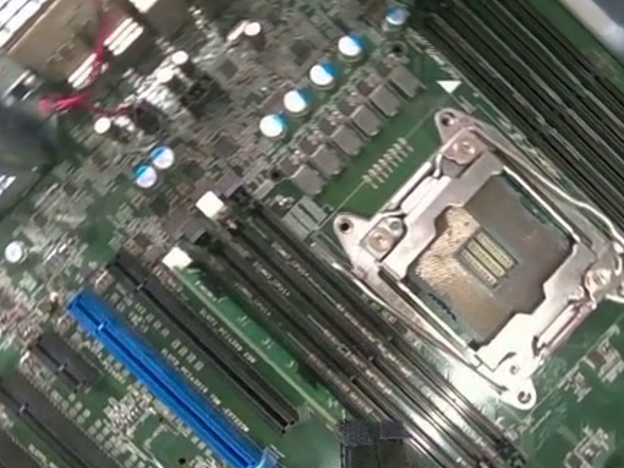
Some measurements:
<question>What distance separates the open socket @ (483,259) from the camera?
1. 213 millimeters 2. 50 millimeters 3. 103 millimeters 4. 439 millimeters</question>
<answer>1</answer>
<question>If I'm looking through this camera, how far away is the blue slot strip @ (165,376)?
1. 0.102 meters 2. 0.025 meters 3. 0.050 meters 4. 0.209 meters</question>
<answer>4</answer>
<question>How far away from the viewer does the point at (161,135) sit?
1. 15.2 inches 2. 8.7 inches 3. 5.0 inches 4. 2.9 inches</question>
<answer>2</answer>
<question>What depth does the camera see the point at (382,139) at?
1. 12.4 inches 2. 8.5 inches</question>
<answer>2</answer>
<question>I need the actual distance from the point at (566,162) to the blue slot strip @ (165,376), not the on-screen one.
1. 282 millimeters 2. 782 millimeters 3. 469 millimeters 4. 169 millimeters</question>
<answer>4</answer>
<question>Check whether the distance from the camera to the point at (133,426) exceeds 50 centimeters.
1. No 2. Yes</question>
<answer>1</answer>
